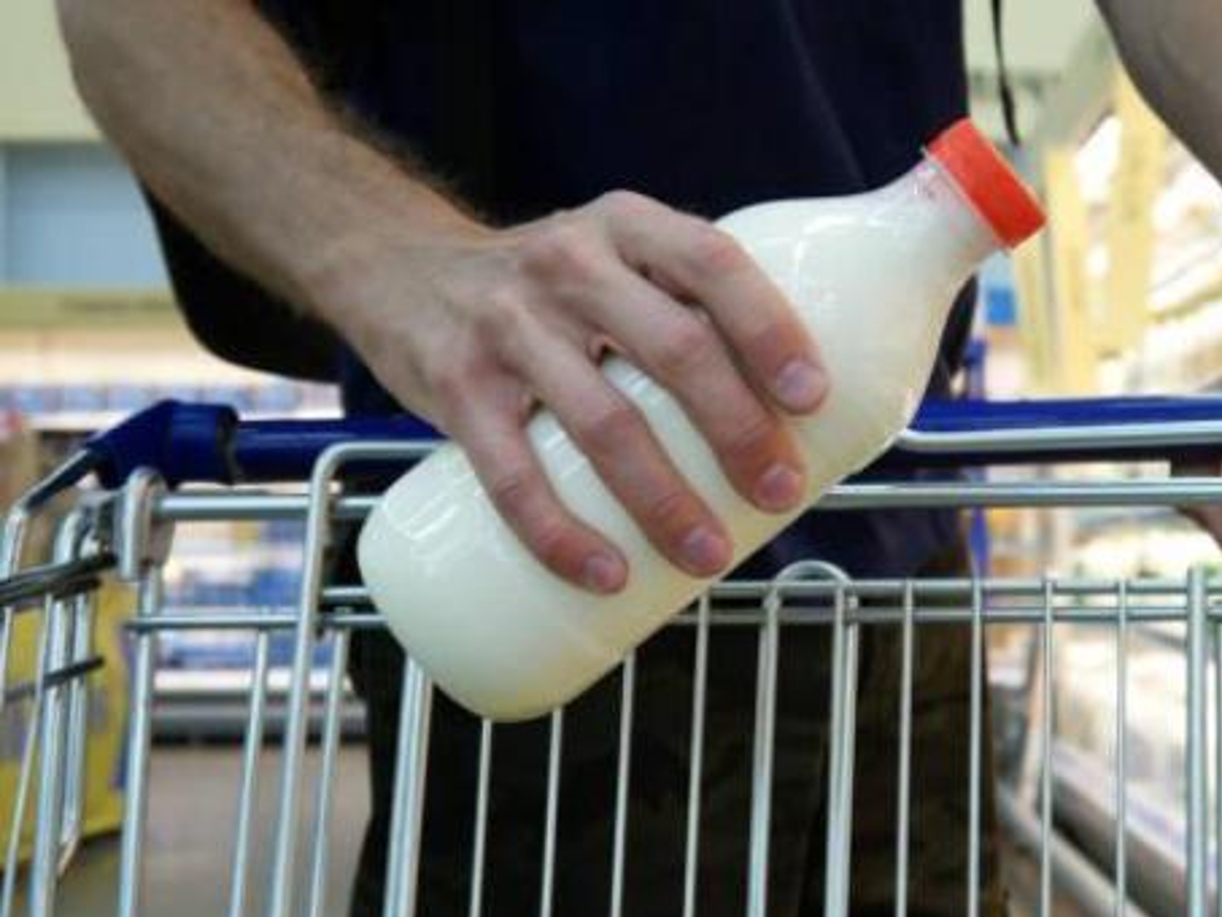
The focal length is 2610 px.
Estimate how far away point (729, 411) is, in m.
0.720
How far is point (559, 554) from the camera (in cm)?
73.5
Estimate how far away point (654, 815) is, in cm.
107.3
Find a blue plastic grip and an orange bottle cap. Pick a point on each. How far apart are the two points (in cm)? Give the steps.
Blue plastic grip: at (300, 449), depth: about 94.4 cm
Orange bottle cap: at (988, 182), depth: about 74.7 cm
Offset in the image plane: about 25.0 cm
Depth offset = 94.4 - 74.7 = 19.7 cm
Straight-line distance = sqrt(offset in the image plane^2 + depth offset^2) = sqrt(25.0^2 + 19.7^2) = 31.8 cm
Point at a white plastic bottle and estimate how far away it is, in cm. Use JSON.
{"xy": [867, 403], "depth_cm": 74.6}
